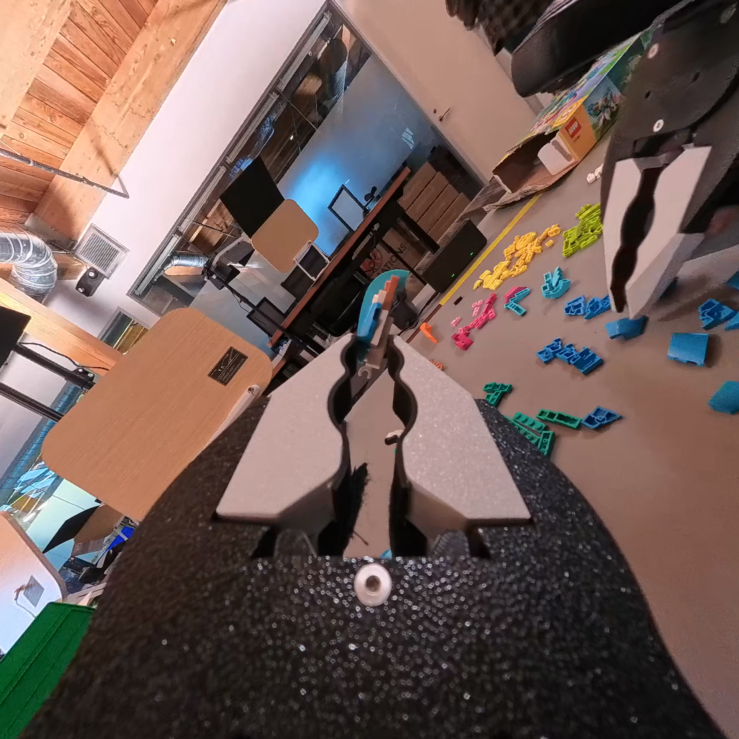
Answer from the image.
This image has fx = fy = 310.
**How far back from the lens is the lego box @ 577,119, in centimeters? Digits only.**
46.0

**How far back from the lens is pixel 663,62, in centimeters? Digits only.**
17.2

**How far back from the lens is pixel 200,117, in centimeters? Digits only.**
316.6

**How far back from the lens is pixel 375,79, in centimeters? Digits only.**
334.1

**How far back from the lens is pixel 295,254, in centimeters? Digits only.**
165.5

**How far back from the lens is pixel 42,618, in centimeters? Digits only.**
43.6

